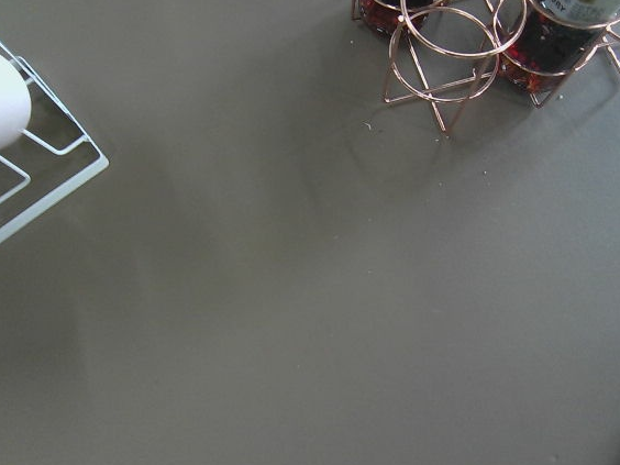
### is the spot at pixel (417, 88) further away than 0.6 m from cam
No

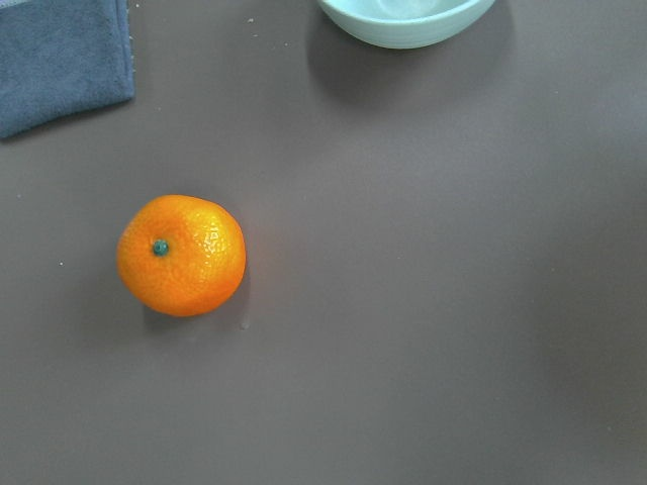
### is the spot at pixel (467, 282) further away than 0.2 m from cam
Yes

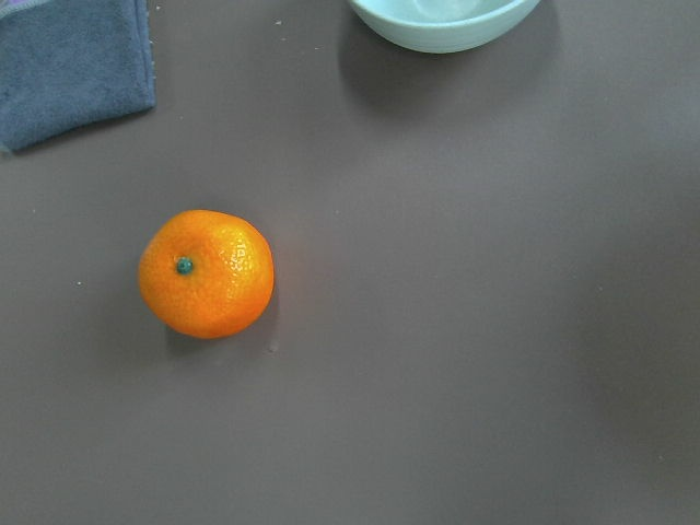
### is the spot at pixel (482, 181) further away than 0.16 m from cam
Yes

